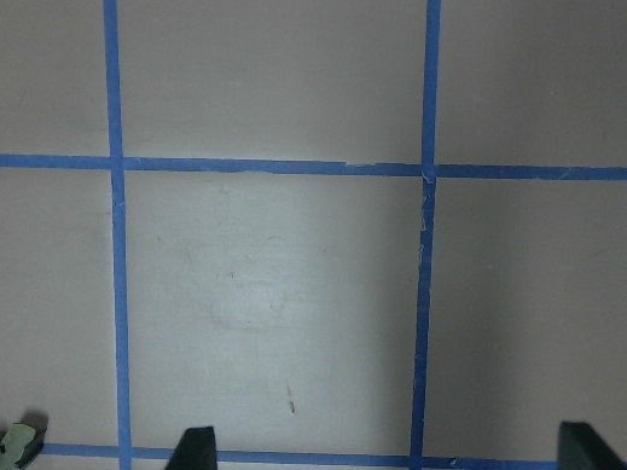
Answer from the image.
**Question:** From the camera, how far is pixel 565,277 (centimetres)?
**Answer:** Roughly 43.0 cm.

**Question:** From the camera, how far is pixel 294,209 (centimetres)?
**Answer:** Roughly 43.6 cm.

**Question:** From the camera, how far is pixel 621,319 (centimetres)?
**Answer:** Roughly 43.1 cm.

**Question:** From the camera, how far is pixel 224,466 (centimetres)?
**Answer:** Roughly 47.1 cm.

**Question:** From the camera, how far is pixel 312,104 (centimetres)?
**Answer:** Roughly 42.4 cm.

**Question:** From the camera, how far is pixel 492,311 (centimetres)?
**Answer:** Roughly 43.7 cm.

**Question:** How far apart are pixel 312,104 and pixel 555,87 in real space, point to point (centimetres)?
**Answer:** The distance is about 18.2 cm.

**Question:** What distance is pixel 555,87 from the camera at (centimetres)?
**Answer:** Close to 41.0 cm.

